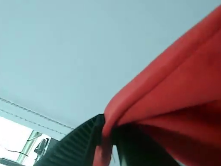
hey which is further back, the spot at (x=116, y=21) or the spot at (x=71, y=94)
The spot at (x=71, y=94) is the farther one.
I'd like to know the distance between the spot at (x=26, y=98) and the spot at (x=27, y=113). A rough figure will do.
Straight line: 5 centimeters.
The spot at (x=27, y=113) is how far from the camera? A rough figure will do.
About 62 centimeters.
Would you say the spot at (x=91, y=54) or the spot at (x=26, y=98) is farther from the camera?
The spot at (x=26, y=98) lies farther out.
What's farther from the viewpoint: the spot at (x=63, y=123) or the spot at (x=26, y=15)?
I think the spot at (x=63, y=123).
